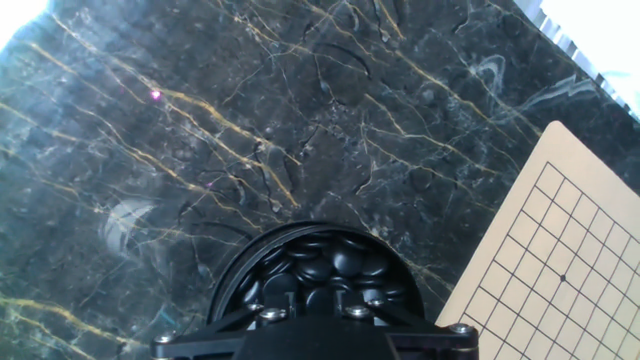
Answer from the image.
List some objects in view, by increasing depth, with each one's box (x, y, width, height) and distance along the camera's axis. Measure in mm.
black go stone: [237, 271, 18, 22]; 252 mm
black go stone: [260, 247, 26, 19]; 255 mm
black go stone: [243, 280, 19, 24]; 259 mm
black go stone: [263, 273, 35, 25]; 260 mm
black go stone: [262, 257, 32, 21]; 261 mm
black go stone: [287, 246, 33, 14]; 262 mm
black bowl: [206, 221, 218, 103]; 263 mm
black go stone: [295, 233, 36, 16]; 266 mm
black go stone: [305, 287, 29, 28]; 267 mm
black go stone: [298, 258, 34, 24]; 268 mm
black go stone: [328, 276, 25, 16]; 271 mm
black go stone: [332, 246, 32, 31]; 274 mm
black go stone: [353, 276, 32, 11]; 275 mm
black go stone: [362, 254, 27, 22]; 277 mm
black go stone: [383, 283, 22, 14]; 277 mm

